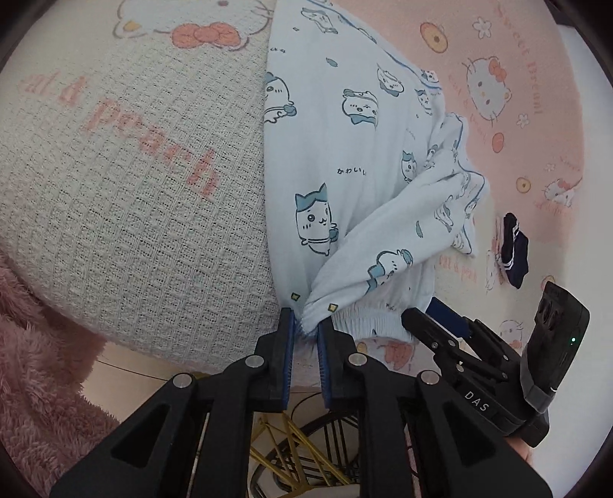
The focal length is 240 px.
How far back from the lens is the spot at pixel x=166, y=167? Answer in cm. 9.0 centimetres
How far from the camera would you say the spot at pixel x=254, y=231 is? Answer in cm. 11.3 centimetres
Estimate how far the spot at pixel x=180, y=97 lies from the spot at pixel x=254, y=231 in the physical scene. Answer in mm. 83 millimetres
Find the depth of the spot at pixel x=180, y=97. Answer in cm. 8.9 centimetres
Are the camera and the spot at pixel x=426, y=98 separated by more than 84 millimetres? yes
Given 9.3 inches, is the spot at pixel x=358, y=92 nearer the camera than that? yes
